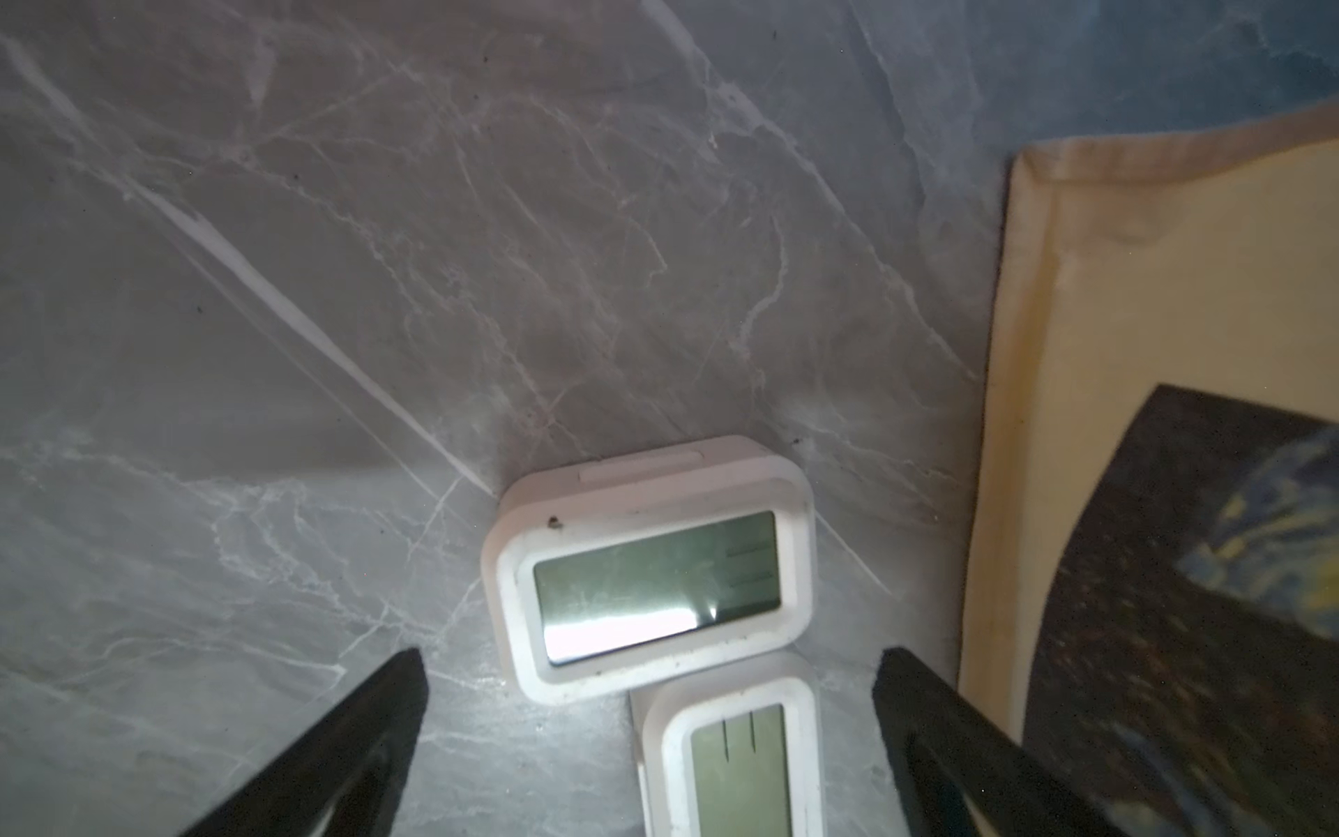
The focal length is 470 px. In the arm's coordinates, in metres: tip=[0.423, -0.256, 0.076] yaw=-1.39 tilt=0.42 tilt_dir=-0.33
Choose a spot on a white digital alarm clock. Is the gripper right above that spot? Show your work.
White digital alarm clock: pixel (649, 573)
Going straight down, the gripper lands at: (633, 604)
Offset right in the picture ~ 0.004 m
Offset up in the picture ~ 0.007 m
Picture right, in the arm's axes = (cos(yaw), sin(yaw)) = (cos(-1.39), sin(-1.39)) = (0.180, -0.984)
Picture up, in the arm's axes = (-sin(yaw), cos(yaw)) = (0.984, 0.180)
Move = offset right * picture right + offset up * picture up = 0.004 * (0.180, -0.984) + 0.007 * (0.984, 0.180) = (0.008, -0.003) m
Goal = tip + move = (0.423, -0.256) + (0.008, -0.003) = (0.431, -0.259) m
Length of the move = sqrt(0.008**2 + (-0.003)**2) = 0.009 m
Lined up (within 0.02 m)? 0.009 < 0.02, so yes
